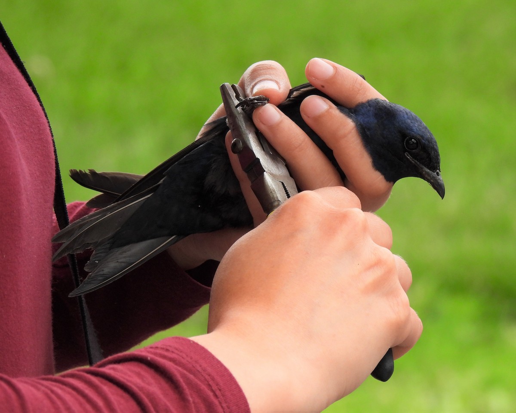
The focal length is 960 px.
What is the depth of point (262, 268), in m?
0.350
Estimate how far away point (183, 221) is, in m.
0.476
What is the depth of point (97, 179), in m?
0.490
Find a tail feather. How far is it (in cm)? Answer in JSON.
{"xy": [121, 262], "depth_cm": 44.5}
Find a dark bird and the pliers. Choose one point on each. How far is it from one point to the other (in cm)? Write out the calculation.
Dark bird: at (219, 191), depth ≈ 48.3 cm
Pliers: at (268, 172), depth ≈ 40.2 cm
Difference across the image ≈ 2.5 cm
Depth difference = 48.3 − 40.2 = 8.1 cm
Distance = √(difference across the image² + depth difference²) = √(2.5² + 8.1²) = 8.5 cm
